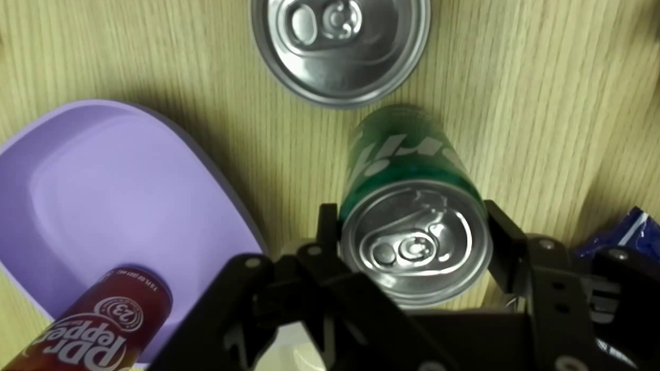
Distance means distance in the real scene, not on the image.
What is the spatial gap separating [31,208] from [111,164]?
8.1 cm

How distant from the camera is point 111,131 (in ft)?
0.839

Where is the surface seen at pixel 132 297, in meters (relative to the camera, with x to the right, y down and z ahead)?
(-0.135, 0.077, 0.270)

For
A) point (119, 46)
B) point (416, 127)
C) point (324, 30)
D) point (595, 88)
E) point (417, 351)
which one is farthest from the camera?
point (119, 46)

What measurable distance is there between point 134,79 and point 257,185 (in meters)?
0.100

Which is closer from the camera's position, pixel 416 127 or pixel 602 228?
pixel 416 127

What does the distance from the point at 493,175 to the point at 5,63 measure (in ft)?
1.035

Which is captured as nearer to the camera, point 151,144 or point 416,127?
point 416,127

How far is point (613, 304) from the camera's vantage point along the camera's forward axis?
0.113 meters

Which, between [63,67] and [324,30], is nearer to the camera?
[324,30]

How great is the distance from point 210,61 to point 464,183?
0.552 feet

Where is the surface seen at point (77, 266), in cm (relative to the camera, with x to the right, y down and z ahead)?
(-19.7, 6.3, 30.7)

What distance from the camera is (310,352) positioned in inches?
11.96

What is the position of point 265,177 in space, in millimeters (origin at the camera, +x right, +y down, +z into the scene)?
(-42, -6, 257)

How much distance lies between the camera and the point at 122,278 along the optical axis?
0.280 meters

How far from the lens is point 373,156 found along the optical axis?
0.161m

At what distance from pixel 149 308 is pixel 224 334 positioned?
221mm

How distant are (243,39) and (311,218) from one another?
120mm

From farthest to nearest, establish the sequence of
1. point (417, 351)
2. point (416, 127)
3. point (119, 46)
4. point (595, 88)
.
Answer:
point (119, 46) > point (595, 88) > point (416, 127) > point (417, 351)

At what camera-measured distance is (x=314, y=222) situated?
0.869ft

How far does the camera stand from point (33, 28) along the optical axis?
9.41 inches

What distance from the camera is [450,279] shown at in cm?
14.3

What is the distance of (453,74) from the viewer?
21.5 centimetres
